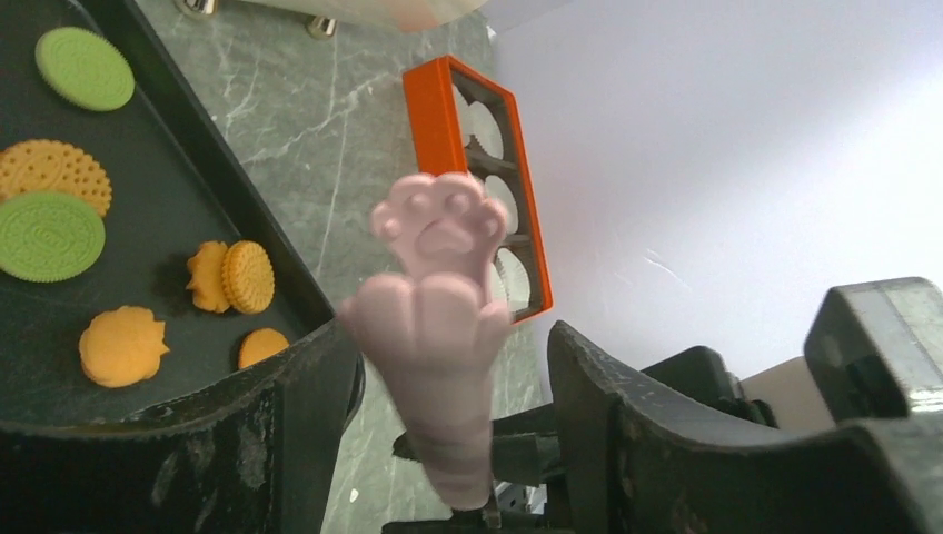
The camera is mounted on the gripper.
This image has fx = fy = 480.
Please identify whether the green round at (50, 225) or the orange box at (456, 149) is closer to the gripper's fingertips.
The green round.

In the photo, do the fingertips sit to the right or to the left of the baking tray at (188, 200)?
Right.

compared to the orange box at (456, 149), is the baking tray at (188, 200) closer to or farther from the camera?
Closer.

